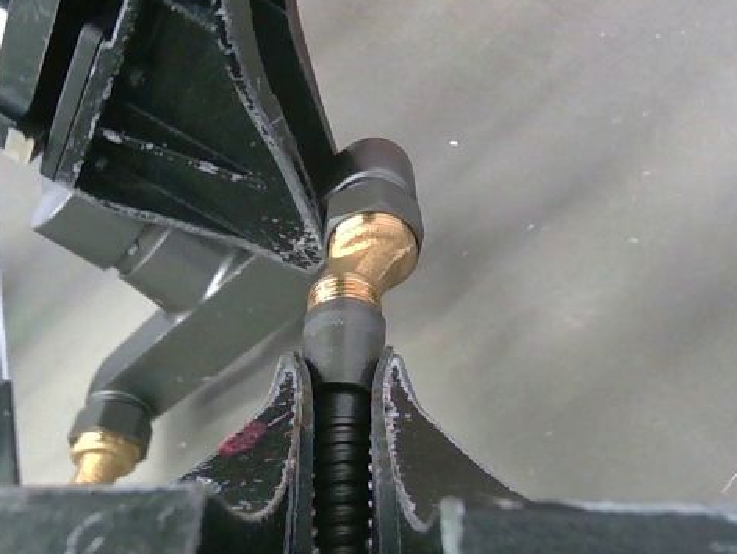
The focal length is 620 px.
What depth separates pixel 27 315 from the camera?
40.0cm

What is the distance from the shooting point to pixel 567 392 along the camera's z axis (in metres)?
0.205

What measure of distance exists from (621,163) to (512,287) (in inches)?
2.52

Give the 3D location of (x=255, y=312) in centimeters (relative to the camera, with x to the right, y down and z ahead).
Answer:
(-4.1, 1.3, 22.4)

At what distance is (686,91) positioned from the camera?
238 millimetres

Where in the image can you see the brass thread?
(365, 255)

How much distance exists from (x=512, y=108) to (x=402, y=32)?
0.335 feet

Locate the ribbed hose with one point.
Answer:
(338, 501)

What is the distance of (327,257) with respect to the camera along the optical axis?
0.172 metres

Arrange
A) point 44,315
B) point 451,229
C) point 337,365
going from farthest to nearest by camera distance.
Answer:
point 44,315 > point 451,229 > point 337,365

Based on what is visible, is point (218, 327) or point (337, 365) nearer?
point (337, 365)

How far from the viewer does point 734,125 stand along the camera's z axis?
22.0 cm

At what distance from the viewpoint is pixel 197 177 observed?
17.9 centimetres

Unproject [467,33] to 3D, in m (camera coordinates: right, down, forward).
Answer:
(0.051, -0.125, 0.317)

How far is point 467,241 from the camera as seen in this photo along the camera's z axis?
0.255 m

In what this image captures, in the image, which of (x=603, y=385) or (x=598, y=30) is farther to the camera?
(x=598, y=30)

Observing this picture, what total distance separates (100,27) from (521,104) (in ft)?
0.616

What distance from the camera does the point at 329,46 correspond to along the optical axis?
0.374 metres
